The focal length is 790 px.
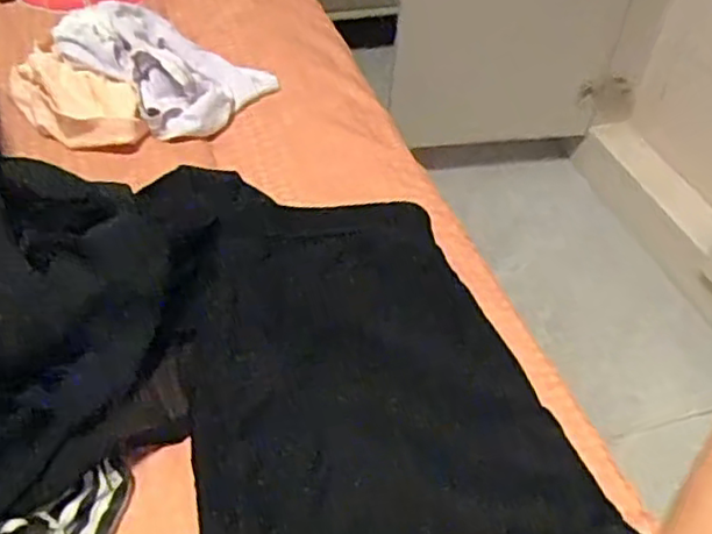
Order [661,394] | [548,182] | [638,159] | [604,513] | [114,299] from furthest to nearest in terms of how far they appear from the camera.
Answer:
[548,182], [638,159], [661,394], [114,299], [604,513]

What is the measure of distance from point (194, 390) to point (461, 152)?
1187 mm

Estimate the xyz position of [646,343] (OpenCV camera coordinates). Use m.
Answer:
(0.505, 0.134, 1.381)

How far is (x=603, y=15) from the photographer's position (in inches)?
56.97

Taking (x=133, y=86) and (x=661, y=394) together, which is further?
(x=661, y=394)

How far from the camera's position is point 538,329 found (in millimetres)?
1389

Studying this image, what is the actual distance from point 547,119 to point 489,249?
0.954 feet

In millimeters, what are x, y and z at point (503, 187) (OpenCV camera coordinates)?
(313, -168, 1686)

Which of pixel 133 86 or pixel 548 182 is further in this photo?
pixel 548 182

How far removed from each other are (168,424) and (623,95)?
1359 millimetres

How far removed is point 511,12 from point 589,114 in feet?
1.203

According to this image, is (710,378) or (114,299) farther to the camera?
(710,378)

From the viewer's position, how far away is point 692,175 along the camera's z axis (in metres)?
1.455

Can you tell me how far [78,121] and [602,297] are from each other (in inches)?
38.34

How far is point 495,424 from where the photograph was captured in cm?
54.8

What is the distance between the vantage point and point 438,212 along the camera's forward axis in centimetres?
74.3

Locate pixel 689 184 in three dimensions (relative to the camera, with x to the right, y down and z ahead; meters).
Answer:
(0.607, -0.150, 1.451)

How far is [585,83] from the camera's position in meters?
1.571

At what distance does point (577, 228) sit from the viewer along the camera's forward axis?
161.5 cm

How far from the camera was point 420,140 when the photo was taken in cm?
160.3

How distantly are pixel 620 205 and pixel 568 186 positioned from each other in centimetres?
11.6

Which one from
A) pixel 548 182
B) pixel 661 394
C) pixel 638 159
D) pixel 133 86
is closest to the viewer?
pixel 133 86

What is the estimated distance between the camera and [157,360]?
571mm
